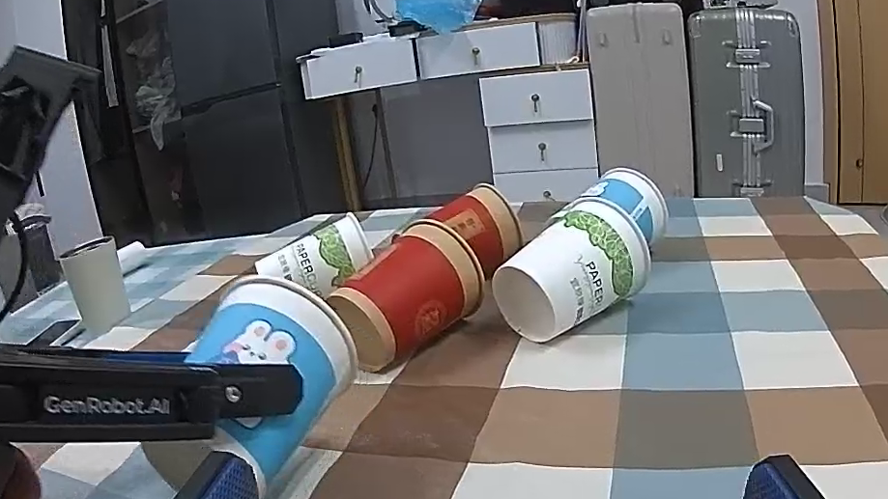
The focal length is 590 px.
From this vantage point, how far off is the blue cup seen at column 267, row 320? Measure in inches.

8.9 inches

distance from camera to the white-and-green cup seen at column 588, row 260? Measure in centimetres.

35.1 centimetres

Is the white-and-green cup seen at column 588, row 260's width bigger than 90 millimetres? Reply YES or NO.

NO

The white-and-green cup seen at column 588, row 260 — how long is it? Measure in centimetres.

10.3 centimetres

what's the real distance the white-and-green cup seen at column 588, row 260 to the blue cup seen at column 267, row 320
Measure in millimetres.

195 millimetres

